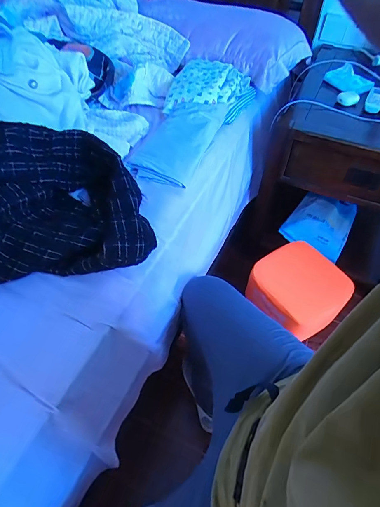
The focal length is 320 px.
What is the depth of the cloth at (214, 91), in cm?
95.3
